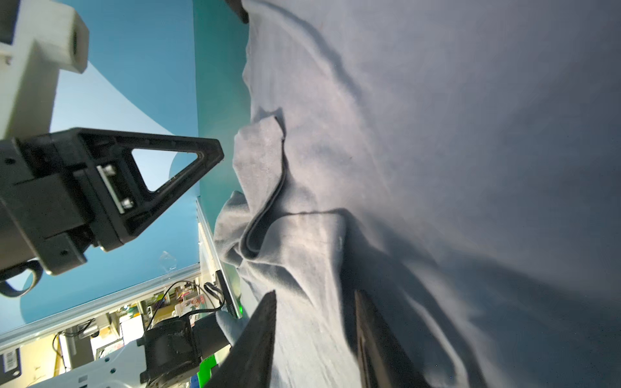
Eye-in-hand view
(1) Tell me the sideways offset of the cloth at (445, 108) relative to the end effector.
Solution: Should be 48 mm to the right.
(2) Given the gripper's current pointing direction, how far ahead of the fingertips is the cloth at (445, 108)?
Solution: About 17 mm along the axis.
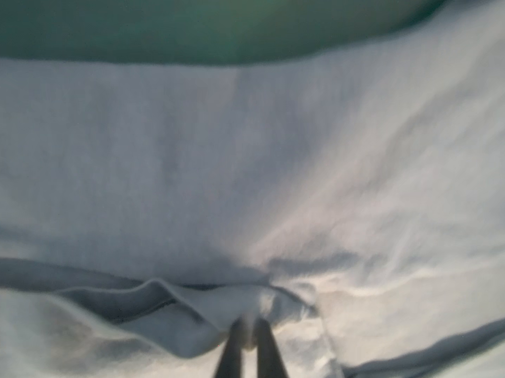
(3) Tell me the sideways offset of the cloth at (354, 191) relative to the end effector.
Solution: Should be 44 mm to the right.
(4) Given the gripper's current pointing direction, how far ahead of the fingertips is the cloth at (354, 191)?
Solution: About 24 mm along the axis.
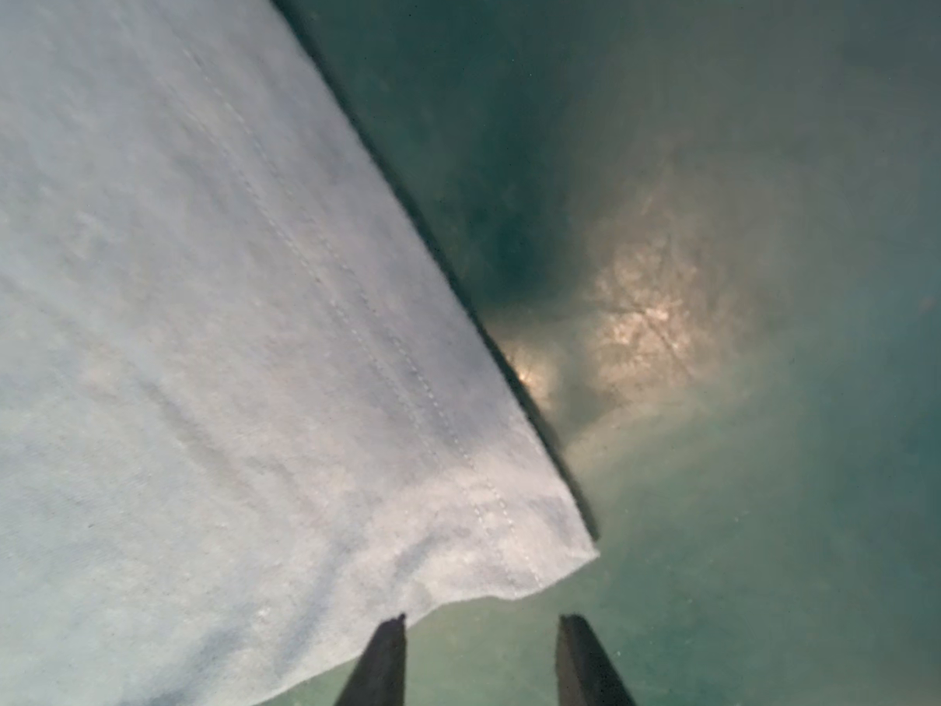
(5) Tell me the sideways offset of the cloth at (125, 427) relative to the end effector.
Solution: Should be 75 mm to the left.
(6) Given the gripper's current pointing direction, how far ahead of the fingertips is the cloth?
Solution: About 35 mm along the axis.
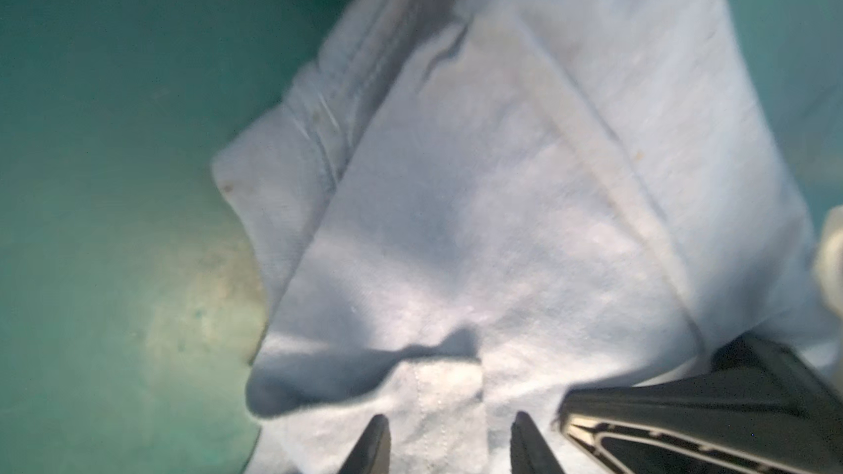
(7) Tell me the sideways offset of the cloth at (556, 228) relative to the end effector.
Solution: Should be 36 mm to the right.
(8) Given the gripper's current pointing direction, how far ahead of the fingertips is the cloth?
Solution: About 35 mm along the axis.
